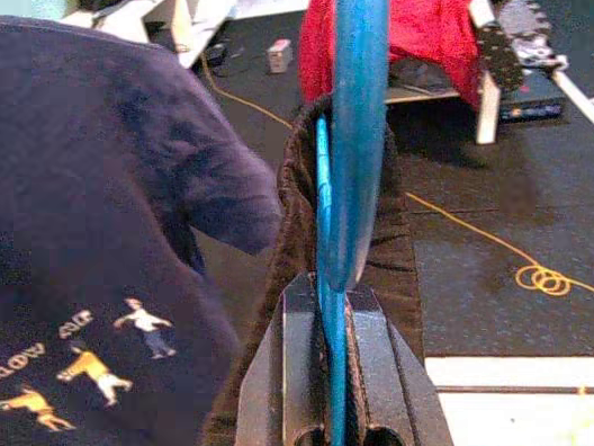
<question>What's the difference between how far the navy shirt at x=59, y=243 is and how far the point at x=250, y=381 is from the camera? A rough figure will do.</question>
<answer>230 mm</answer>
<question>The point at x=53, y=257 is how far from the camera? A rough figure will do.</question>
<answer>305 mm</answer>
<question>what is distance of the point at x=143, y=53 to the camera
A rough figure will do.</question>
<answer>306 mm</answer>
<question>Between the point at x=15, y=445 and the point at x=563, y=412, how much farther out is the latter? A rough figure will do.</question>
<answer>504 mm</answer>
<question>How far is the point at x=250, y=381 to the navy shirt at x=59, y=243? A rough figure will do.</question>
<answer>277 mm</answer>
<question>Find the distance between the point at x=197, y=269 and the camera. A rough figure will do.</question>
<answer>427 mm</answer>
